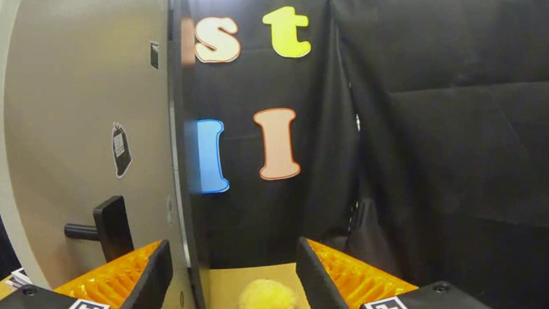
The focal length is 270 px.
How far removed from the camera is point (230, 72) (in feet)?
3.026

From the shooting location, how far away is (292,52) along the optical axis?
999mm

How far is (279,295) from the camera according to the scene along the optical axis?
0.658 metres

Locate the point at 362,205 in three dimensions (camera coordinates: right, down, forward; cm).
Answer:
(35.9, 23.6, 100.5)

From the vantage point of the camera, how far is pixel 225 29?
2.948ft

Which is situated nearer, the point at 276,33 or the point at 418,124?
the point at 418,124

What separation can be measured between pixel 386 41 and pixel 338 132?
44.2 centimetres

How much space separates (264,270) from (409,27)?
43.35 inches

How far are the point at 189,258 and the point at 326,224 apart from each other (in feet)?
2.402

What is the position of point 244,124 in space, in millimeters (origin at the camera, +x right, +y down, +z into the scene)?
(-111, -125, 957)

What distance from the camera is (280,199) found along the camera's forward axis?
1.025 metres

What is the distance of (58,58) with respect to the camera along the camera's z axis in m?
0.100

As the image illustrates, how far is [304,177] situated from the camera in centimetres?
104.7

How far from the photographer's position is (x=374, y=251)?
913mm

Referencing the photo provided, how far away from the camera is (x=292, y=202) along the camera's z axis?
1.041m

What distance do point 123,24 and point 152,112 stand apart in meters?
0.140

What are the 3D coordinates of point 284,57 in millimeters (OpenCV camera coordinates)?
(50, -440, 989)

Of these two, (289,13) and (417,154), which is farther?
(289,13)

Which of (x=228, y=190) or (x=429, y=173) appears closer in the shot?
(x=429, y=173)

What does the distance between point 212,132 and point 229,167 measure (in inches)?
6.34

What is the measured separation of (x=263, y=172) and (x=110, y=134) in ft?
2.728
